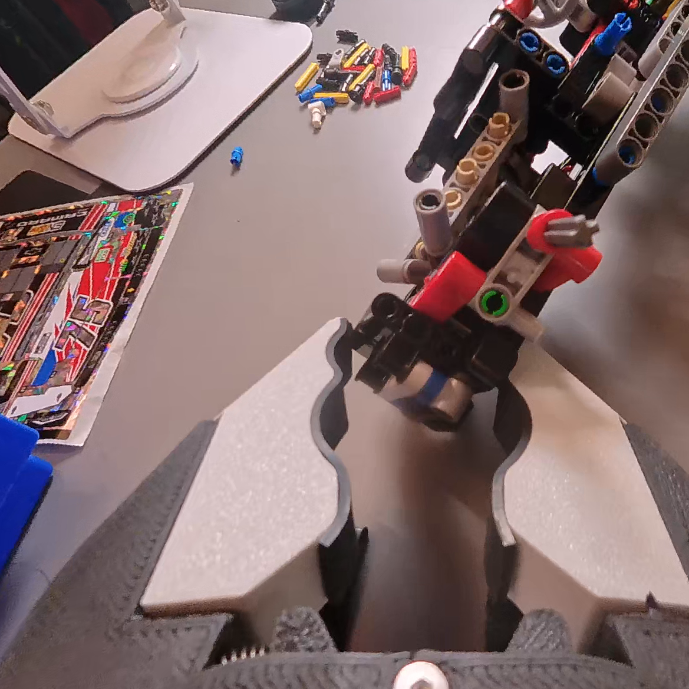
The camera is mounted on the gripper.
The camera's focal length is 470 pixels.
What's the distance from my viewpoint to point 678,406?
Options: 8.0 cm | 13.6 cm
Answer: 13.6 cm
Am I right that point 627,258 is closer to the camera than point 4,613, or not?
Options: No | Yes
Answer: Yes
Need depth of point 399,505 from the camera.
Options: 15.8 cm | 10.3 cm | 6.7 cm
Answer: 15.8 cm
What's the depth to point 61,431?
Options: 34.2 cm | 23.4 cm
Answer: 23.4 cm
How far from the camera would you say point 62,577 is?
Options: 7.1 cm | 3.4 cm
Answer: 7.1 cm
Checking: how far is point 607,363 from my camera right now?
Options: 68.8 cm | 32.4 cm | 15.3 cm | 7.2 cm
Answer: 15.3 cm
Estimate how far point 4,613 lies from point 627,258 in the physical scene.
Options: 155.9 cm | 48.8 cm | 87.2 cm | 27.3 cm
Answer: 27.3 cm
